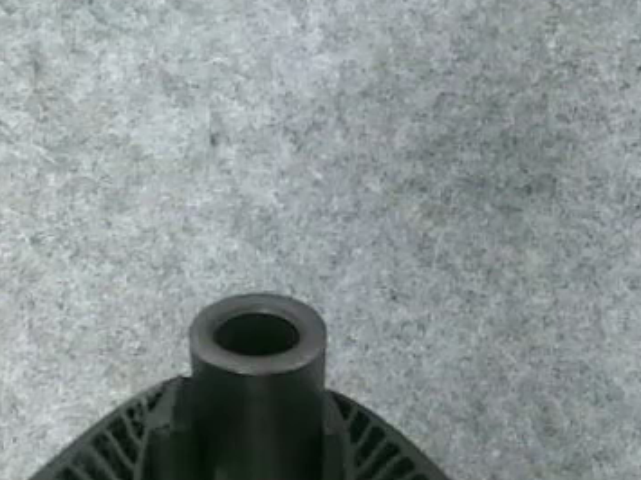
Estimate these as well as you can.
Distance of the point at (40, 444) from the lens? Give it in inches. Round it. Say it as you would aloud.

Ten inches.

Range to the sleeve seen at (253, 387)? Give it in inches. Round it. Say it as you would aloud.

Four inches.

How far is the sleeve seen at (253, 387) to the point at (26, 439)? Give it in inches. Round it. Say it as you would aloud.

Seven inches.

Measure how far the point at (114, 237) and the point at (22, 345) are from each other. Give it in inches. Round it. Say it as you would aloud.

Two inches.

distance camera the point at (504, 44)
Give it in inches. Round it. Say it as you would aloud.

Eleven inches.

I wonder if the point at (197, 419) is further away from the camera than the point at (114, 237). Reply YES or NO.

NO.

Estimate the camera's range to the point at (22, 345). Give it in inches. Round it. Say it as you would aloud.

Eleven inches.

Estimate the camera's range to the point at (291, 11). Give it in inches. Round it. Say it as you would aloud.

Eleven inches.

